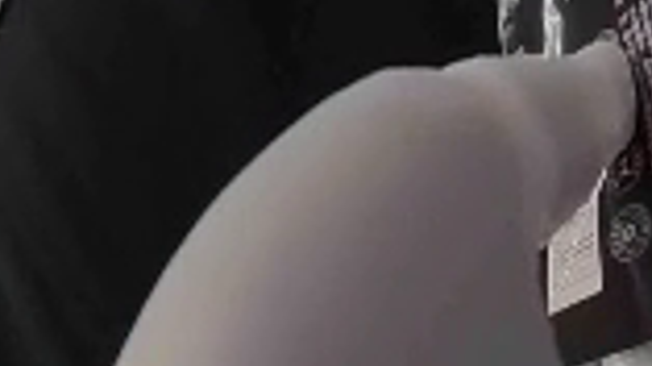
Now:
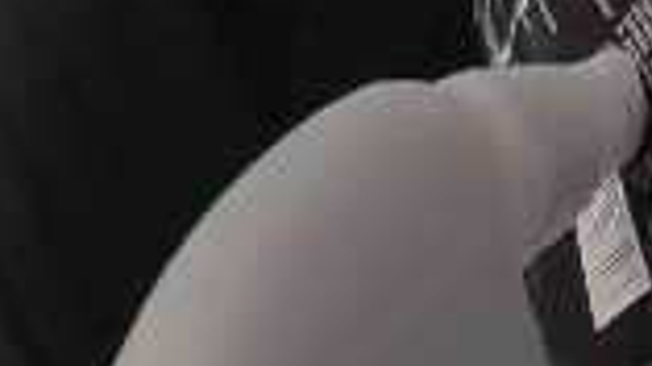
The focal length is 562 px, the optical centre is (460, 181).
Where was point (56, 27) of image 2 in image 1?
[78, 35]
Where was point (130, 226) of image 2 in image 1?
[164, 219]
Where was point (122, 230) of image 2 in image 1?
[156, 224]
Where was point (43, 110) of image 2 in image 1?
[71, 117]
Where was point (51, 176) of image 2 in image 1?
[83, 180]
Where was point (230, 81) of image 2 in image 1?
[252, 66]
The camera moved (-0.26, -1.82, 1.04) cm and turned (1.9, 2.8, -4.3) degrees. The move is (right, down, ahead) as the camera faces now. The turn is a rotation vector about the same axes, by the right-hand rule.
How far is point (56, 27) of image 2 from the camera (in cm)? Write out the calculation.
Match in image 1: (78, 35)
Lens distortion: too large to triangulate
Depth by eye ≈ 90.3 cm
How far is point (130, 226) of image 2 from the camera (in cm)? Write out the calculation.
Match in image 1: (164, 219)
Lens distortion: too large to triangulate
Depth by eye ≈ 77.9 cm
